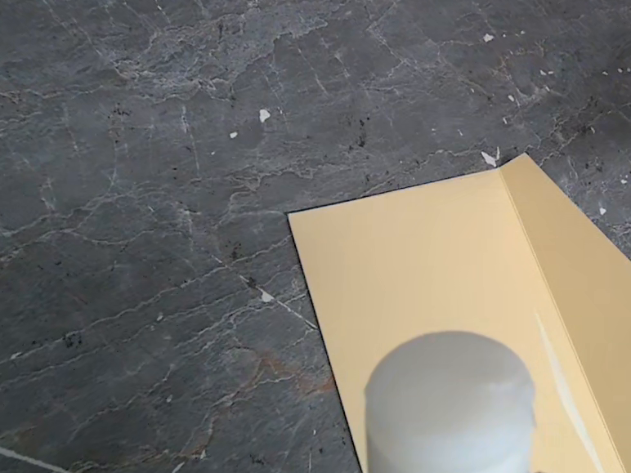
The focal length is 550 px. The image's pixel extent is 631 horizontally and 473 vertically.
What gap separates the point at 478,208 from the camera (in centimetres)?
25.7

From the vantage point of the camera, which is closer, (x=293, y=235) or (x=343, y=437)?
(x=343, y=437)

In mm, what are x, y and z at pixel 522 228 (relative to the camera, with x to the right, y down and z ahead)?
(103, -4, 256)

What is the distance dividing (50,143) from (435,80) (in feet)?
0.561

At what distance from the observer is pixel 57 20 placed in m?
0.258

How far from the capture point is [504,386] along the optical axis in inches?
2.75

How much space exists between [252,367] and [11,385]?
0.240 ft

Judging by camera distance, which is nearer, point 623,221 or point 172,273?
point 172,273

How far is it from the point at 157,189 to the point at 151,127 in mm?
26

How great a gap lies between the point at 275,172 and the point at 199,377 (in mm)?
83

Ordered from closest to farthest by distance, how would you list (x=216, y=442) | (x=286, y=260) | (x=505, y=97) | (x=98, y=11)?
(x=216, y=442)
(x=286, y=260)
(x=98, y=11)
(x=505, y=97)

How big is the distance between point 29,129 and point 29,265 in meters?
0.051

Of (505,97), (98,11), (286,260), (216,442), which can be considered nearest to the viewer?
(216,442)

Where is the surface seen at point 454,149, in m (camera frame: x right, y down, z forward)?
(0.071, -0.041, 0.267)

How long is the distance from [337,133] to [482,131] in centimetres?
7.7

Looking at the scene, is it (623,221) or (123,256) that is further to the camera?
(623,221)

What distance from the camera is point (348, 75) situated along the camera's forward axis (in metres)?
0.272

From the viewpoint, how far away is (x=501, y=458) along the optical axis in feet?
0.218

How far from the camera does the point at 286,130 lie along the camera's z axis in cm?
25.6

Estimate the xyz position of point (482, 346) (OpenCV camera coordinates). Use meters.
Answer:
(0.024, 0.015, 0.076)

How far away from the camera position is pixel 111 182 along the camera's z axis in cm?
23.7

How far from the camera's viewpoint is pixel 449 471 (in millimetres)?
66

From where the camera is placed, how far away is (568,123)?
0.937ft
